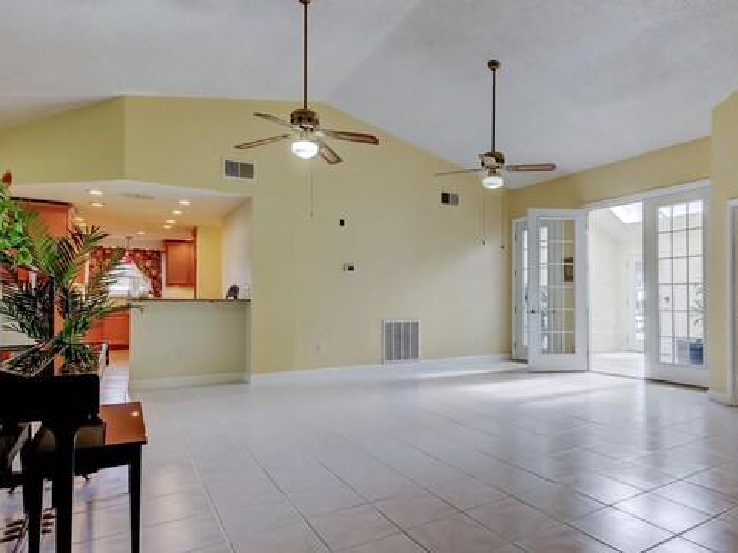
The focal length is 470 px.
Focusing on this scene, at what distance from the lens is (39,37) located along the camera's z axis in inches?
168

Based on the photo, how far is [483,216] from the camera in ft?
25.8

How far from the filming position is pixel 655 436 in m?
3.50

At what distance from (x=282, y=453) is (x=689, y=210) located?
542cm

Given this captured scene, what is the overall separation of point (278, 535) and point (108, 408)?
131 cm

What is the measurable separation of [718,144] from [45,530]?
20.6 feet

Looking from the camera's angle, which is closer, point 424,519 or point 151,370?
point 424,519

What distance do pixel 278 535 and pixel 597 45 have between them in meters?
4.66

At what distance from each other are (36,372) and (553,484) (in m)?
2.58

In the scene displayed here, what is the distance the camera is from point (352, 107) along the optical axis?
6.53 m

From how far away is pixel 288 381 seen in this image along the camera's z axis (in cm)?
617

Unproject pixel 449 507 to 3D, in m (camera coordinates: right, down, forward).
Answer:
(0.43, 1.23, 2.41)

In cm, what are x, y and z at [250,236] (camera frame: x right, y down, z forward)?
(-149, -51, 619)

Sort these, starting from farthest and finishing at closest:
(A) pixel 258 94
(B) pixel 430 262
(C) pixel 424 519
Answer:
(B) pixel 430 262, (A) pixel 258 94, (C) pixel 424 519

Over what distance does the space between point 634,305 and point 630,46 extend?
21.9 ft

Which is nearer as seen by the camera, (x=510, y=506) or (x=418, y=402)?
(x=510, y=506)

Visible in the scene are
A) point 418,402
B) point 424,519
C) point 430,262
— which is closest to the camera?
point 424,519

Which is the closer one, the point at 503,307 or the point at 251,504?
the point at 251,504

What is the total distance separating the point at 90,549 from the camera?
86.5 inches

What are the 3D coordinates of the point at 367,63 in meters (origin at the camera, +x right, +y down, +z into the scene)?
(0.00, -2.39, 5.38)

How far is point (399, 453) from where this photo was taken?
3.31 meters

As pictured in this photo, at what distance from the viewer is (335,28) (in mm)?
4561

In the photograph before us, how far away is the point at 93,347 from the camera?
3225 mm
